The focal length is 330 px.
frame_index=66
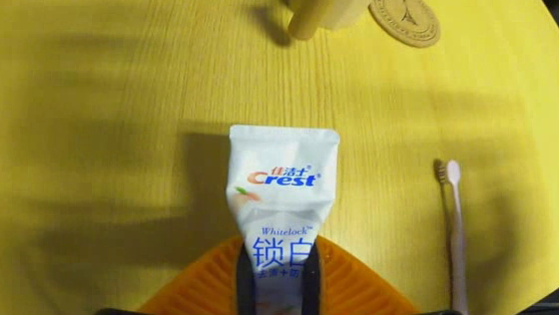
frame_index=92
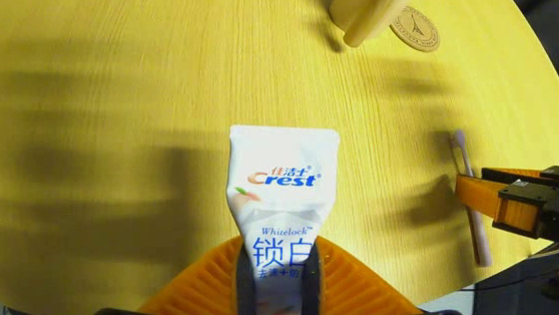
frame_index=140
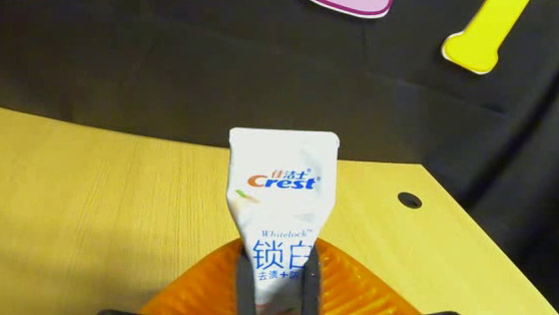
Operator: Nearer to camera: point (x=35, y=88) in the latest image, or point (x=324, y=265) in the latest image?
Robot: Point (x=324, y=265) in the latest image is nearer the lens.
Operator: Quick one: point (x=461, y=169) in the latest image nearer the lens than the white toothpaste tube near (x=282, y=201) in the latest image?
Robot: No.
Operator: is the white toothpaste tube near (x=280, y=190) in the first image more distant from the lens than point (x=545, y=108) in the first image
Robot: No.
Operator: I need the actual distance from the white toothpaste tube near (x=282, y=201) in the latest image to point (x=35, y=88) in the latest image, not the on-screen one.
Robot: About 0.496 m.
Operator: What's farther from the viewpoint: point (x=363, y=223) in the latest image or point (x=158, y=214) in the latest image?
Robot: Farther: point (x=363, y=223) in the latest image
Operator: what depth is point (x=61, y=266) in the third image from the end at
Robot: Close to 0.169 m.
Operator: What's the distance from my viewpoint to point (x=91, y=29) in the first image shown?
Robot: Maybe 0.210 m.
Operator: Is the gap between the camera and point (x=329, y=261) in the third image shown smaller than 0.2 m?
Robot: Yes.
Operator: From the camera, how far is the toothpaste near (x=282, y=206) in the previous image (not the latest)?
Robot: 0.128 m or so.
